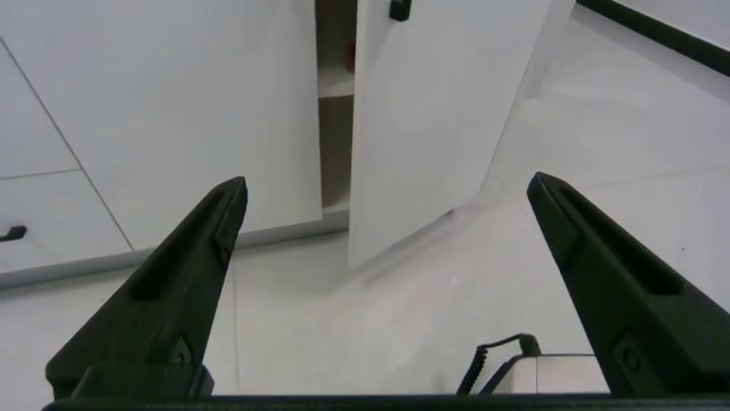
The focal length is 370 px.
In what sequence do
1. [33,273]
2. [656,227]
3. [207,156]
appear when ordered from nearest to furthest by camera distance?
[207,156] < [33,273] < [656,227]

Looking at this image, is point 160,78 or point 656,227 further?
point 656,227

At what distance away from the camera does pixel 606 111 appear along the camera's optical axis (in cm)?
134.8

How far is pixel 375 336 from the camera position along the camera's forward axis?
71.4 centimetres

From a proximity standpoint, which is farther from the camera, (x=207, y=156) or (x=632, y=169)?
(x=632, y=169)

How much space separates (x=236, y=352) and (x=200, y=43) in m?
0.52

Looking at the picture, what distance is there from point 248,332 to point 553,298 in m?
0.63

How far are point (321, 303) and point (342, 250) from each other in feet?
0.44

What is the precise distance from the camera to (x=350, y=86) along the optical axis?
59.2 centimetres

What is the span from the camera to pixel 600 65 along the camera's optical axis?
1.62 metres

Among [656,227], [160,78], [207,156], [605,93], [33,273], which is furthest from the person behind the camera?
[605,93]

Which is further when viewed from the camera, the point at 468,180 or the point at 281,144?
the point at 468,180

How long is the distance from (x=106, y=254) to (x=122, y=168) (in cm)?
20.5

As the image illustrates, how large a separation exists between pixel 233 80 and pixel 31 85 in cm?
25.1

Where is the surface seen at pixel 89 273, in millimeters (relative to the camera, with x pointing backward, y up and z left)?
(-775, -130, 566)

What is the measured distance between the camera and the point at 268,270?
2.614 feet

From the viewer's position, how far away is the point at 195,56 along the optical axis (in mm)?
506

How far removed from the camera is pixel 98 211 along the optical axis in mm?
633

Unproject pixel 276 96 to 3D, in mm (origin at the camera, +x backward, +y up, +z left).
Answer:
(-571, 175, 130)

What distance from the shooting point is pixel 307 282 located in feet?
2.56

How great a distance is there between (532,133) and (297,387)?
1050 millimetres

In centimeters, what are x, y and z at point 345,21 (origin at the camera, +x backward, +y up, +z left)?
(-55.0, 28.1, 2.4)

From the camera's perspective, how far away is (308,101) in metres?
0.59
